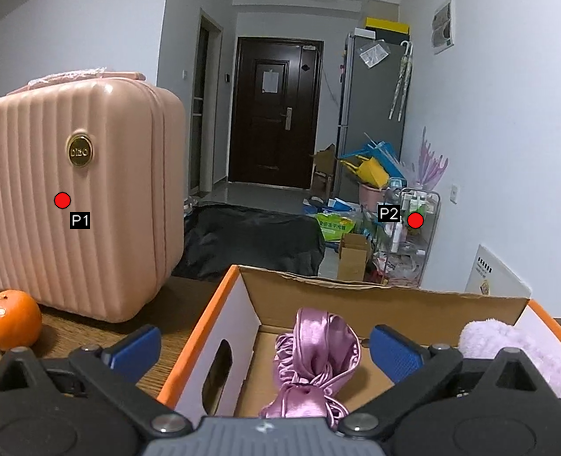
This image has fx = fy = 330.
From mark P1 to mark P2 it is 1.732 m.
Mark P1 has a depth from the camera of 0.241 m.
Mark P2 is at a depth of 1.701 m.
